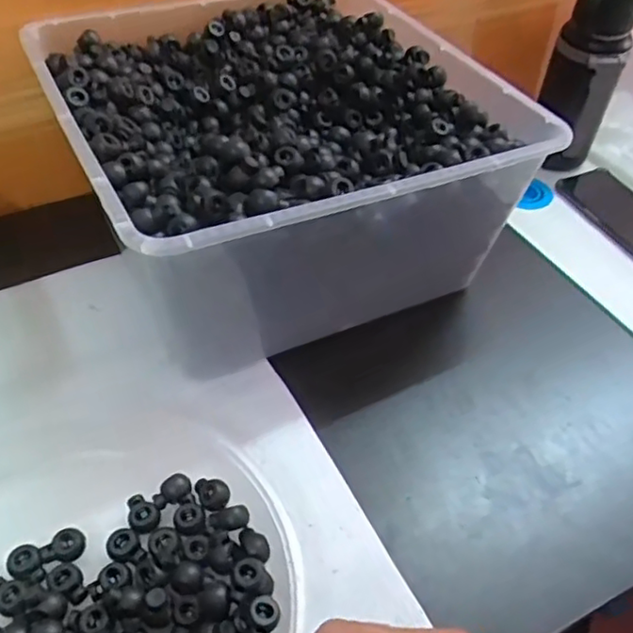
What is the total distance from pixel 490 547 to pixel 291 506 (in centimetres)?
12.1

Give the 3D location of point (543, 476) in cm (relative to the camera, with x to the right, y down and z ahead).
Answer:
(14.6, 10.3, 40.6)

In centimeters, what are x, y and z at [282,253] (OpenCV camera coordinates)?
(-2.5, -4.5, 45.9)

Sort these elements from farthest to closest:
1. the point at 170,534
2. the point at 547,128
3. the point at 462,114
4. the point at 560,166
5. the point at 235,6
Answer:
the point at 560,166 > the point at 235,6 > the point at 462,114 > the point at 547,128 > the point at 170,534

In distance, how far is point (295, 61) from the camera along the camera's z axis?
0.504 m

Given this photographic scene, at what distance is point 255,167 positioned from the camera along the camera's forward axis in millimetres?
369

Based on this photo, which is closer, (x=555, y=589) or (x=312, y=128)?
(x=555, y=589)

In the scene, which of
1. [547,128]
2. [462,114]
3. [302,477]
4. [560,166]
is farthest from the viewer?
[560,166]

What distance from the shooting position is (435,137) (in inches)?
18.08

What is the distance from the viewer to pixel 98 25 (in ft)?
1.642

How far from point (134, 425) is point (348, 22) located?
36.9 centimetres

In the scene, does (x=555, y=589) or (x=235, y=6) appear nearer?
(x=555, y=589)

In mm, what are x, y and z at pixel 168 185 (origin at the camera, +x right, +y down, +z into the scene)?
(-89, -79, 383)

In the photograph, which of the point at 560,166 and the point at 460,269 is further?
the point at 560,166

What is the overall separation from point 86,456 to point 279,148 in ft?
0.753

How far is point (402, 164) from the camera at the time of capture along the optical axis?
0.406 m

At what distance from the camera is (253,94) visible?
49.1 centimetres

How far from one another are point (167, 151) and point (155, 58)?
0.393 ft

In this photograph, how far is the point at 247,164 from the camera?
1.201 feet

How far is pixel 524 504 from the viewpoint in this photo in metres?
0.391

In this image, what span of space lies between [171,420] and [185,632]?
0.466 ft

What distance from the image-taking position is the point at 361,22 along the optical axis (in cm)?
53.5

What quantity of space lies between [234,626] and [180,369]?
18.9 centimetres
